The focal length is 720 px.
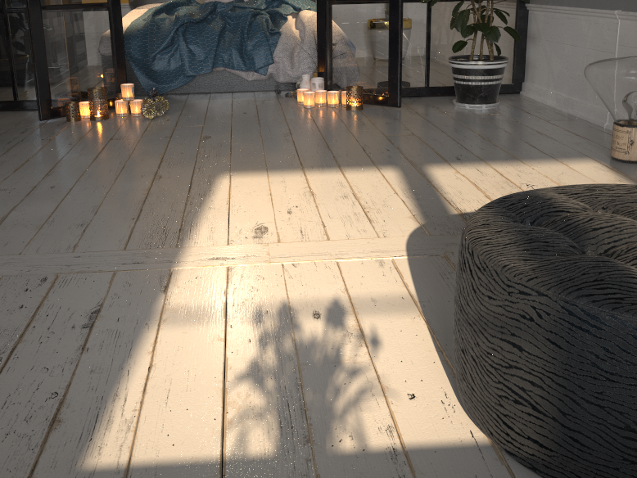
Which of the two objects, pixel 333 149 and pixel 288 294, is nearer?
pixel 288 294

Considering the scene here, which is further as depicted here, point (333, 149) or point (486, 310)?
point (333, 149)

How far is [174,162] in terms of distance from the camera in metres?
3.23

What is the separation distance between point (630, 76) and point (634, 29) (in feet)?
2.66

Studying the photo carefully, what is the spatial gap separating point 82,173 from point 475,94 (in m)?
2.43

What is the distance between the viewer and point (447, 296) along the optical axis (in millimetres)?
1869

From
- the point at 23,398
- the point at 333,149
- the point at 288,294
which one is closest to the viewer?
the point at 23,398

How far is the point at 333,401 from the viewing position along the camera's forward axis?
4.67ft

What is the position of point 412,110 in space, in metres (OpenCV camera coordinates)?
(0.57, -0.78, 4.36)

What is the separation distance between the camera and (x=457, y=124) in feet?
12.9

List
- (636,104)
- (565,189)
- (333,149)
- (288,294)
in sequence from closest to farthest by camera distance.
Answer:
(565,189)
(288,294)
(636,104)
(333,149)

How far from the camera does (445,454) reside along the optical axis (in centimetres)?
128

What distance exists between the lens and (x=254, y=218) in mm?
2464

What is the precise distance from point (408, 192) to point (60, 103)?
251 centimetres

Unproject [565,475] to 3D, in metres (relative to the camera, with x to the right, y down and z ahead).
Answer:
(0.37, 0.36, 1.15)

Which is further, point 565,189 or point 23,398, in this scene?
point 565,189

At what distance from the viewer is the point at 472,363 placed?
128 cm

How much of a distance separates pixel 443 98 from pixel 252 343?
11.4 ft

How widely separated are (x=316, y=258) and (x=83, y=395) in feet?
2.79

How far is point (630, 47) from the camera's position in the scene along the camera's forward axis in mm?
3556

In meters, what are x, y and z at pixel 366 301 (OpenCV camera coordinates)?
(0.12, 0.16, 1.84)

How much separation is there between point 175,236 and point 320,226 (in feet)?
1.55

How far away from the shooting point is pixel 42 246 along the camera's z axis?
2232 mm
